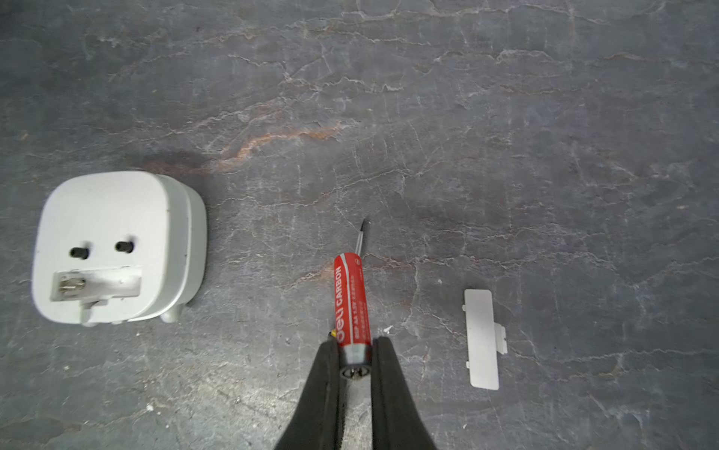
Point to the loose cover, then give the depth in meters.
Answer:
(482,338), 0.168 meters

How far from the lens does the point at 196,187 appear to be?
202mm

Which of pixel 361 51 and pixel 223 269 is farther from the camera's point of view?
pixel 361 51

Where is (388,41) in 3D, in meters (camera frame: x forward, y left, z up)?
(0.211, -0.029, 0.138)

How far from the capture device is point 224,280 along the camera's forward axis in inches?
7.39

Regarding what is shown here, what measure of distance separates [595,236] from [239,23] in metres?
0.33

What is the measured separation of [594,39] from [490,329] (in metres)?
0.23

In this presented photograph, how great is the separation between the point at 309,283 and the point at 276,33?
20.1 centimetres

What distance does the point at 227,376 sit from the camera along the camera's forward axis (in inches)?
6.96

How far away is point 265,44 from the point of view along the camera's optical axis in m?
0.22

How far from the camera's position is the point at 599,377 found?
162 millimetres

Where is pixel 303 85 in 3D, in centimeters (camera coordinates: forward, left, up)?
(21.0, 4.2, 10.3)

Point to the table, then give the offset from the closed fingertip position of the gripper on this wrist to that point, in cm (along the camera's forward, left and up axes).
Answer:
(506, 117), offset (9.9, -11.7, 12.3)

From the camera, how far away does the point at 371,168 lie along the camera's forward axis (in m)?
0.19

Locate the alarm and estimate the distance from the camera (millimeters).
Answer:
(113, 233), 159 millimeters

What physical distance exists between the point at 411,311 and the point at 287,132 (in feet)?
0.52

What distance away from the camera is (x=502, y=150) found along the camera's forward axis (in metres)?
0.19

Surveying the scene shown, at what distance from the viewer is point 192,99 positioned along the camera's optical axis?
21.5 cm

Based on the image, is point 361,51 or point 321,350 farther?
point 361,51

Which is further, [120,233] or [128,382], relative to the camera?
[128,382]

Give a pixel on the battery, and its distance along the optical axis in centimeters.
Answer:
(351,300), 10.1 centimeters
